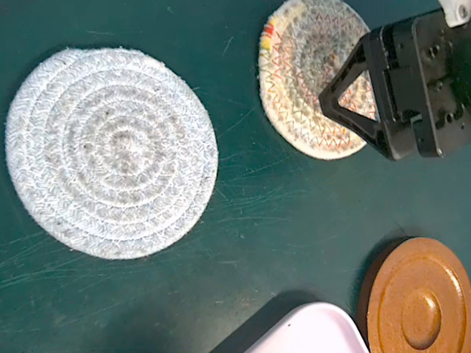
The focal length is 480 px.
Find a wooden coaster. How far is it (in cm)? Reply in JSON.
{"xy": [414, 296], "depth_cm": 34.9}
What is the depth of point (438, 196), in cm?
37.8
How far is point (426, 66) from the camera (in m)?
0.234
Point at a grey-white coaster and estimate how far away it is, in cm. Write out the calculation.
Location: (108, 123)
Edge pixels: (6, 153), (217, 153)
Size in pixels = 217 - 6 = 211 px
Real size ≈ 10.6 cm
Depth = focal length · real size / size in pixels = 480 · 10.6 / 211 = 24.1 cm
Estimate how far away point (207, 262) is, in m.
0.277
